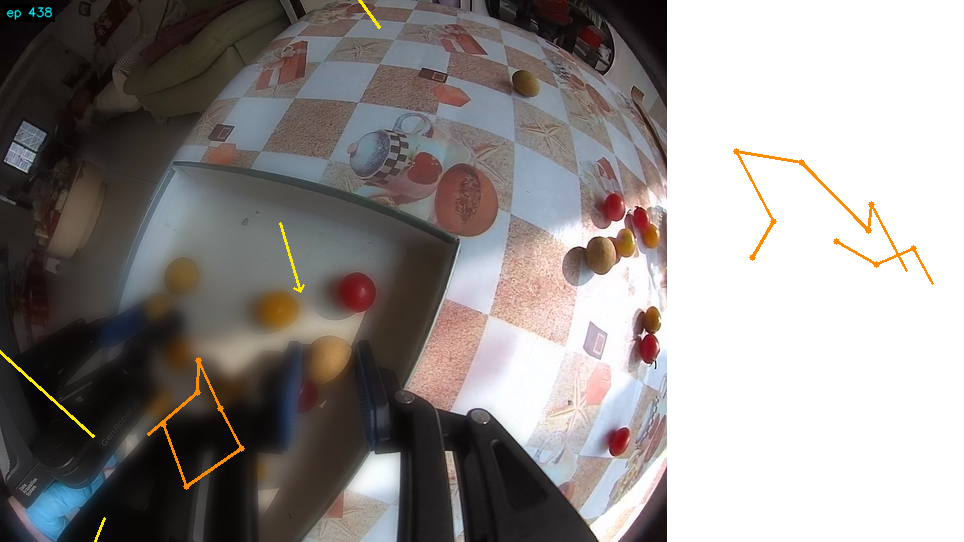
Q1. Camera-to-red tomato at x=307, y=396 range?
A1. Roughly 12.4 cm.

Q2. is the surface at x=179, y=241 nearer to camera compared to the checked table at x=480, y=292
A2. No

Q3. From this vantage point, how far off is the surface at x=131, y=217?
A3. Maybe 111.1 cm.

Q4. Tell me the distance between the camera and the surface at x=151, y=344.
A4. Depth: 12.8 cm.

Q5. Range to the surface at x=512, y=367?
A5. The camera is 11.2 cm from the surface at x=512, y=367.

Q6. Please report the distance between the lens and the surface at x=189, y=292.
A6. 17.2 cm or so.

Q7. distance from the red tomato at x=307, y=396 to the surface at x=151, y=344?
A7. I'd say 10.1 cm.

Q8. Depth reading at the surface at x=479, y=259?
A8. Roughly 12.8 cm from the viewpoint.

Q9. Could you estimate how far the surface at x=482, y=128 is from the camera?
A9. I'd estimate 13.8 cm.

